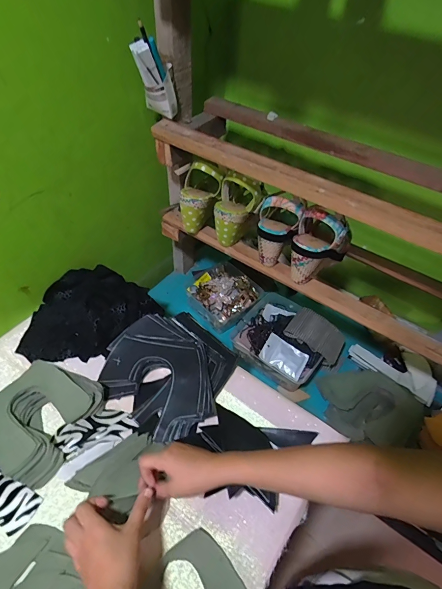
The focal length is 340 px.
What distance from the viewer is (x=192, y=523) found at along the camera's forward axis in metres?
0.48

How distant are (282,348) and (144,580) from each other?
466 mm

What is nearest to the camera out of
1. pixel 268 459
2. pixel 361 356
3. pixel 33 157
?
pixel 268 459

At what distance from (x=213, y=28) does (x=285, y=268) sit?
1.768 feet

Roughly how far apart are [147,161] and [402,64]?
519 millimetres

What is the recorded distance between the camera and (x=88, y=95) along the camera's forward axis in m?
0.59

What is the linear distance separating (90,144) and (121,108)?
0.09 m

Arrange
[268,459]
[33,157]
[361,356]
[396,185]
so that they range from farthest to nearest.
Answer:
[361,356], [396,185], [33,157], [268,459]

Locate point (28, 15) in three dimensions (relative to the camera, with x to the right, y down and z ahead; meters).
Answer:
(-0.262, -0.379, 0.458)

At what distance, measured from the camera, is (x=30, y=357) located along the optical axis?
2.083 feet

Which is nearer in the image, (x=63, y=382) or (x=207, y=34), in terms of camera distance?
(x=63, y=382)

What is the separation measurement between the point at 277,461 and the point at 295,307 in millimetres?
496

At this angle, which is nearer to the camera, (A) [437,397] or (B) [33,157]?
(B) [33,157]

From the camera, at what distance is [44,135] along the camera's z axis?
1.798ft

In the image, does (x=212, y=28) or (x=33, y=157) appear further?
(x=212, y=28)

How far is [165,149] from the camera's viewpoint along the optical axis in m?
0.65

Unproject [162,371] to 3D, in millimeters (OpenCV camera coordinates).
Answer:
(-108, 142, 622)

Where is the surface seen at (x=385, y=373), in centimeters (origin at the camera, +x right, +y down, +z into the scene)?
(37.4, 17.9, 76.4)

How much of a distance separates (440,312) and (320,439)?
1.795ft

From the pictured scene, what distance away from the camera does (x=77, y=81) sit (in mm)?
560

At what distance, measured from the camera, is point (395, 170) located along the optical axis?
0.58 meters

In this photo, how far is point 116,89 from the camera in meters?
0.62

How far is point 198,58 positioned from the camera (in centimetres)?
79.1
